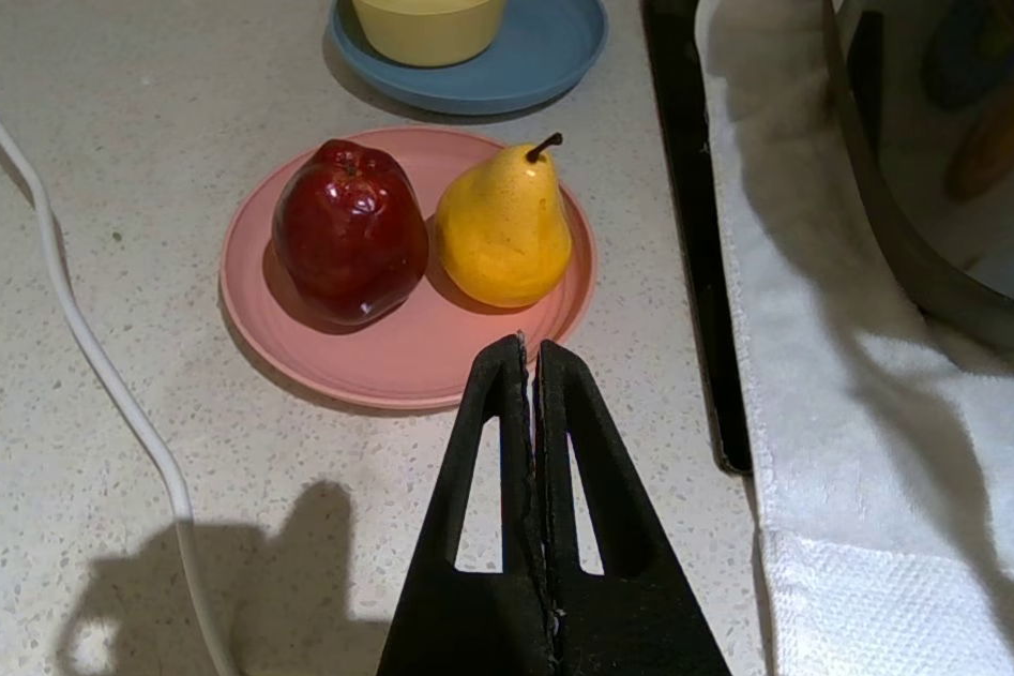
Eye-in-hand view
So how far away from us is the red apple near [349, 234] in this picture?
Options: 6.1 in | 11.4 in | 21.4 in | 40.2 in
11.4 in
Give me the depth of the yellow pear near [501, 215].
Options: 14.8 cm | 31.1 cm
31.1 cm
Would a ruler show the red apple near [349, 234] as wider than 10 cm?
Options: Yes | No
No
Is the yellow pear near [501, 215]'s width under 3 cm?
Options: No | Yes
No
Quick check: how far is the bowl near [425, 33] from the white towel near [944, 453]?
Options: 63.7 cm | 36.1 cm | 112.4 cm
36.1 cm
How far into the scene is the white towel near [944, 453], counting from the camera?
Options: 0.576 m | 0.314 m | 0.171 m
0.314 m
